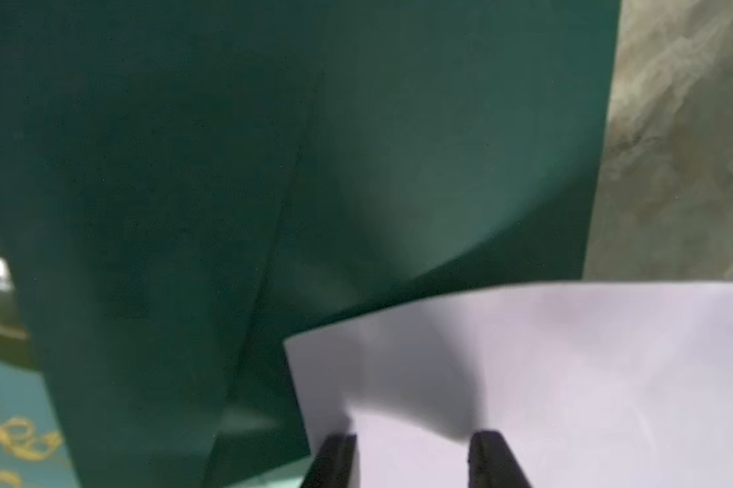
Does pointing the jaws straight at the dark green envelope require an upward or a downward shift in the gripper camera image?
up
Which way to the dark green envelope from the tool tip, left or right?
left
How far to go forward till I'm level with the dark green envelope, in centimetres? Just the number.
0.8
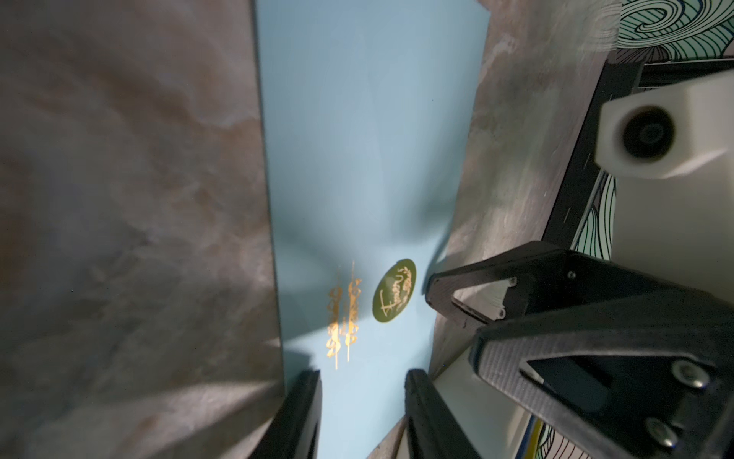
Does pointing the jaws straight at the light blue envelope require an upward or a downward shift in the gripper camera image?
up
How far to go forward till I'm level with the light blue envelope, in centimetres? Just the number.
2.5
